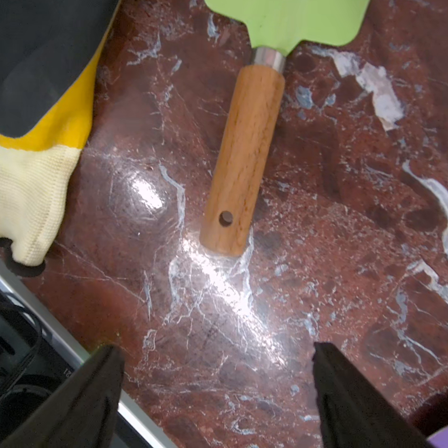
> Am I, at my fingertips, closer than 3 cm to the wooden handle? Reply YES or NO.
NO.
